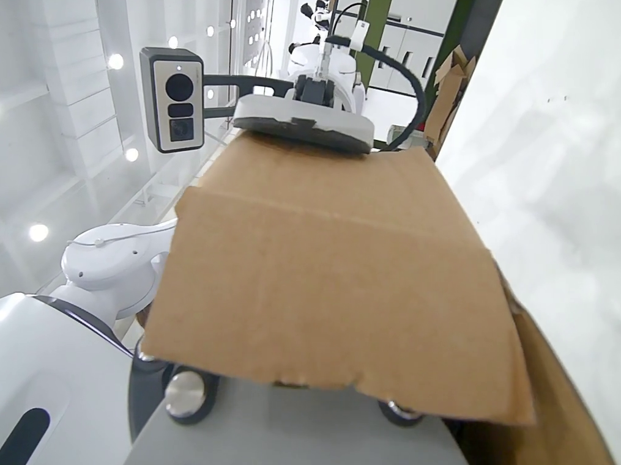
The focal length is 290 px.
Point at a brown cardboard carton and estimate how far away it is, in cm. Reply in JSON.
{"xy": [313, 266], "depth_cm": 6.4}
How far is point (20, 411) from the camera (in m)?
0.22
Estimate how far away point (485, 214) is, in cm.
38.9
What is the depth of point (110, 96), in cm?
422.6
